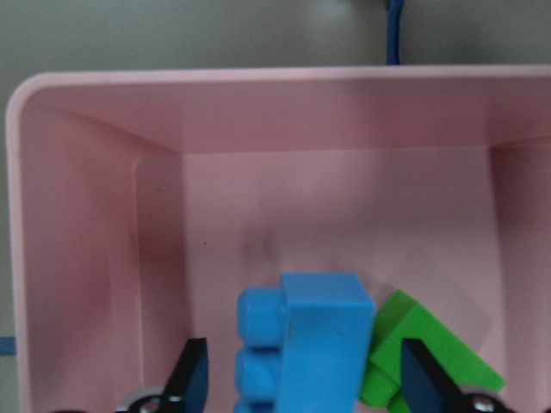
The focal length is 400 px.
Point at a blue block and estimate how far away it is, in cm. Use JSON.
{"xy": [305, 330], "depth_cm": 16.1}
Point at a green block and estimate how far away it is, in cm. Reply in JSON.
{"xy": [402, 318], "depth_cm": 20.4}
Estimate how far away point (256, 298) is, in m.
0.18
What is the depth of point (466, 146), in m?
0.24
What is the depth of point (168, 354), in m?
0.23
